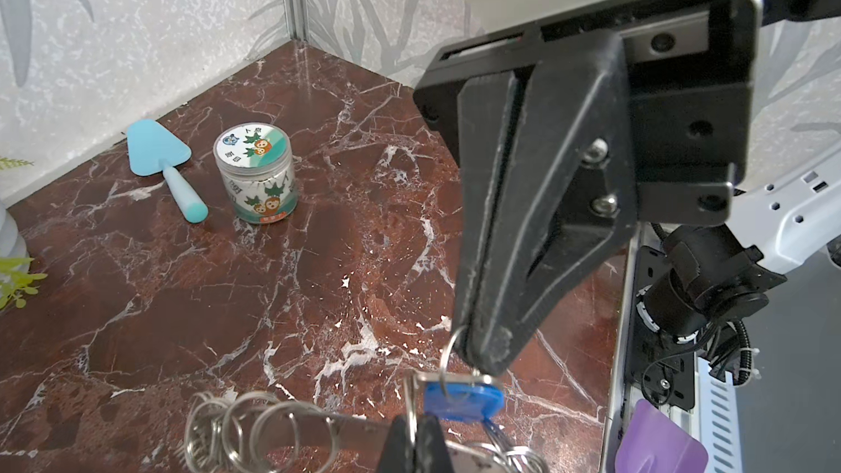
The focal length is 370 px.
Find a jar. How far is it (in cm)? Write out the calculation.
Pixel: (254, 152)
Edge pixels: (224, 183), (292, 163)
Span in pixels = sqrt((292 - 224)^2 + (183 - 163)^2) = 71 px
Physical span: about 7.9 cm
Depth = focal length * physical span / span in pixels = 370 * 7.9 / 71 = 41.2 cm
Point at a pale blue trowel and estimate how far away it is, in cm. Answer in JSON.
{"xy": [157, 150], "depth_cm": 51.3}
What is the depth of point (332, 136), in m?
0.60
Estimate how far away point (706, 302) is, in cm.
37.7
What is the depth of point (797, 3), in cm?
14.9
